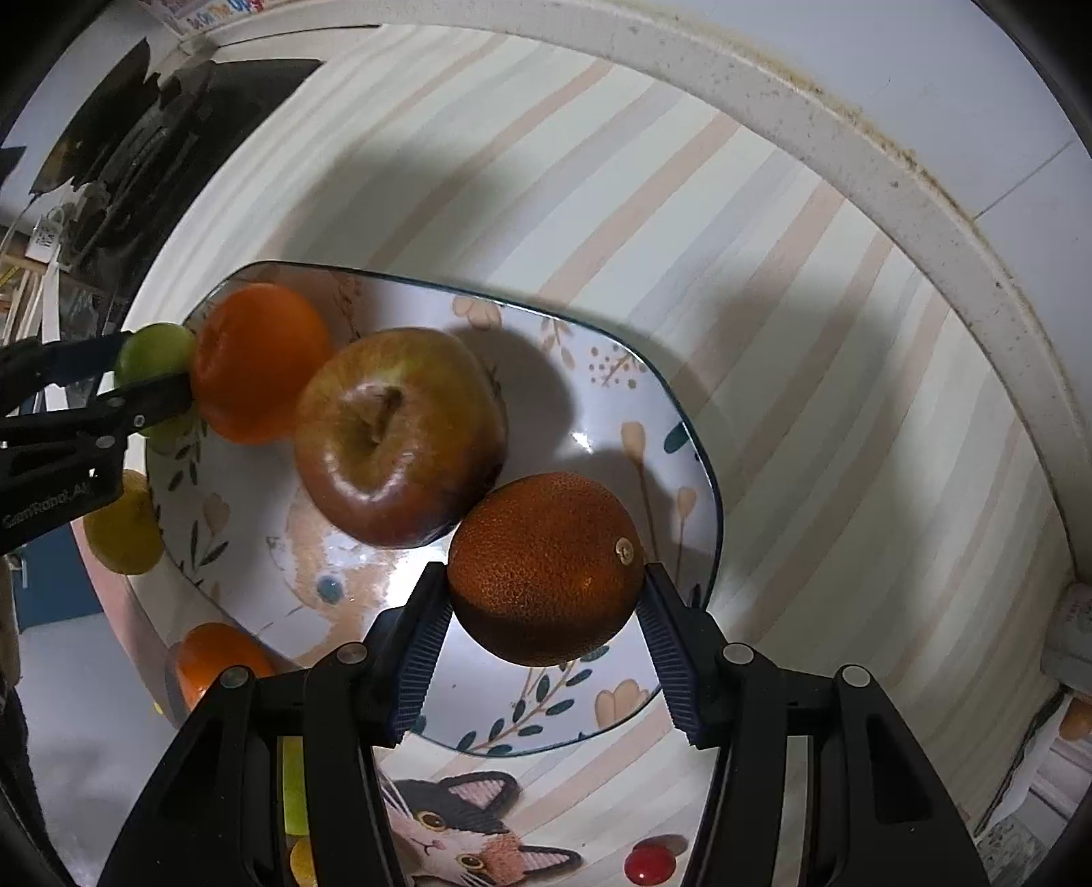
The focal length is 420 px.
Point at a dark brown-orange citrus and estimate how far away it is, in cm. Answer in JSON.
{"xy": [546, 568], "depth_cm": 9.2}
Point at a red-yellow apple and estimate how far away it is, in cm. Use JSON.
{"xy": [398, 435], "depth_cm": 9.8}
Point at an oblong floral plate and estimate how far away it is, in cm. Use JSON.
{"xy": [682, 435], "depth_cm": 12.3}
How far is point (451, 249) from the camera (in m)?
0.164
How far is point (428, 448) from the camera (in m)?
0.100
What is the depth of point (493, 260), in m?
0.162
